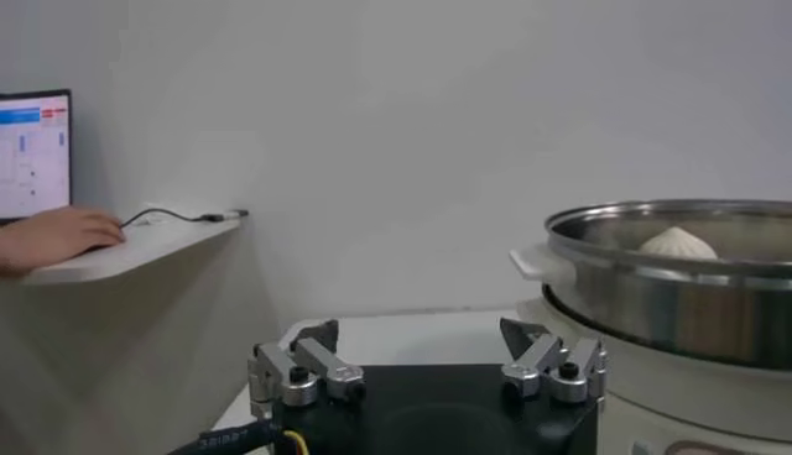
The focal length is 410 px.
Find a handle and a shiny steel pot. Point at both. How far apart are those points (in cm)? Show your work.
Handle: pixel (540, 265), depth ≈ 37.0 cm
Shiny steel pot: pixel (688, 307), depth ≈ 27.8 cm
Difference across the image ≈ 7.5 cm
Depth difference = 37.0 - 27.8 = 9.2 cm
Straight-line distance = √(difference across the image² + depth difference²) = √(7.5² + 9.2²) = 11.9 cm
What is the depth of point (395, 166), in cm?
73.5
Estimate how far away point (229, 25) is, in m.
0.708
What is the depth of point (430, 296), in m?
0.780
